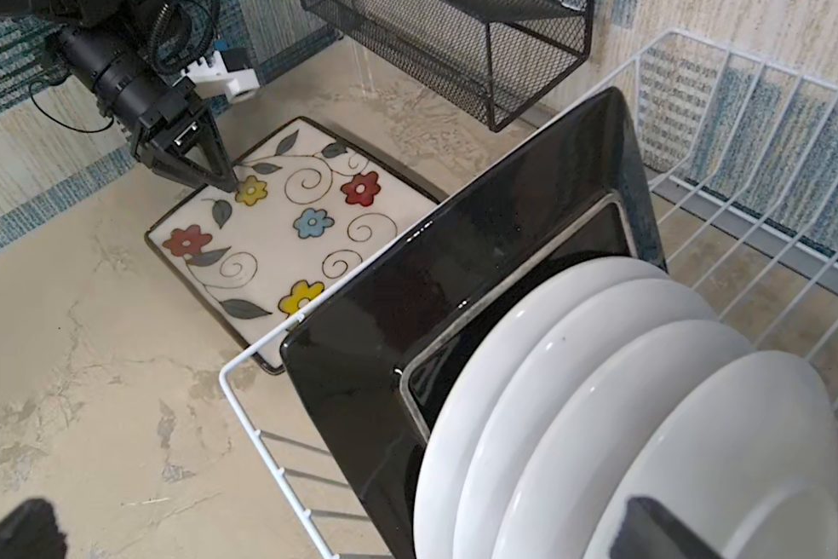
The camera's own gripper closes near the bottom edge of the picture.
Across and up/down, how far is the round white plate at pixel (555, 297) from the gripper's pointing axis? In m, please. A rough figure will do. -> right by 0.10 m, down by 0.06 m
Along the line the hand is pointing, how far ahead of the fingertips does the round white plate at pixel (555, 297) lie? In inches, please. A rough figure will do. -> about 6 in
